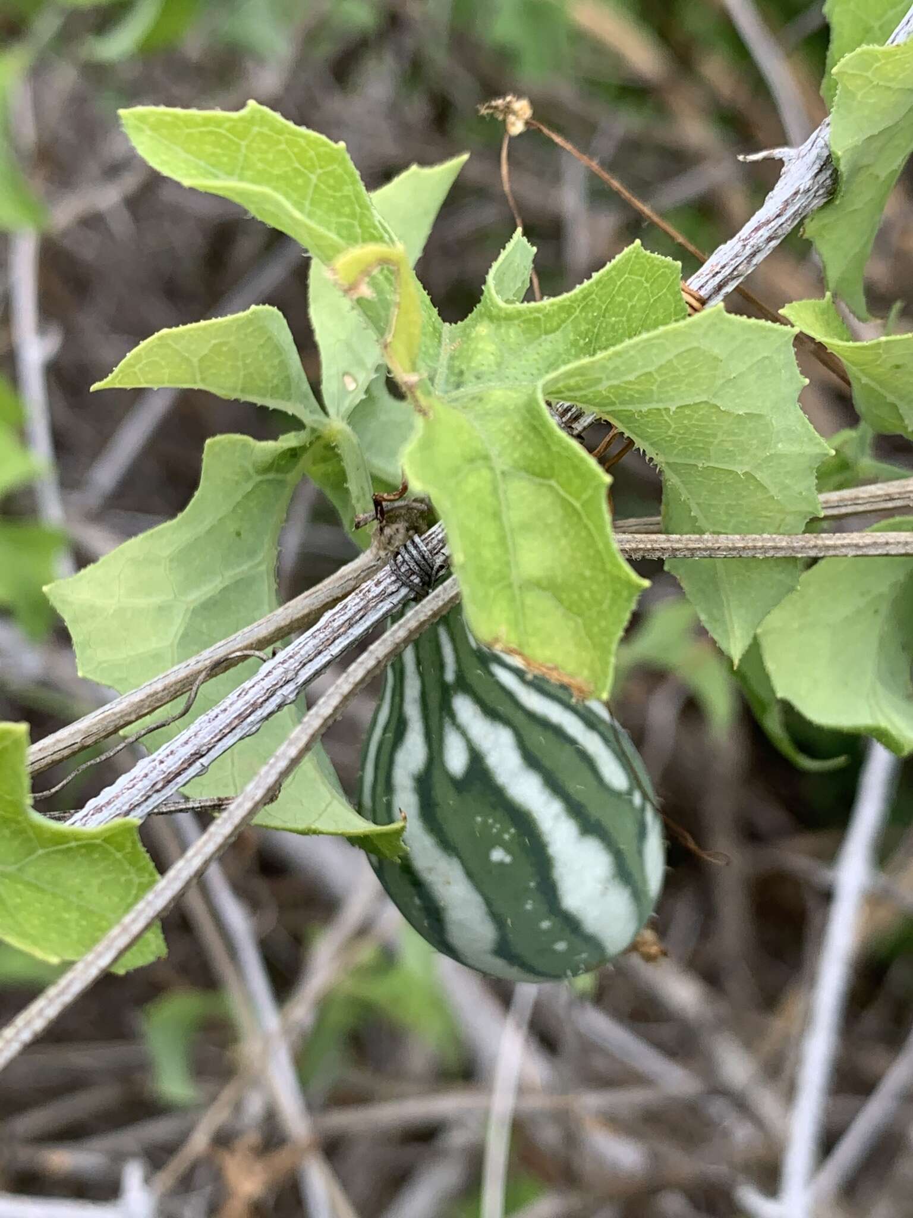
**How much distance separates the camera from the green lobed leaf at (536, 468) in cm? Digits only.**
15.5

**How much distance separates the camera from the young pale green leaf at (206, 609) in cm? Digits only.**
19.6

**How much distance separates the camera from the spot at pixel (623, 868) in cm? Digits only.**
19.8

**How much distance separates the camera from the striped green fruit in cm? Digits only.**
19.0

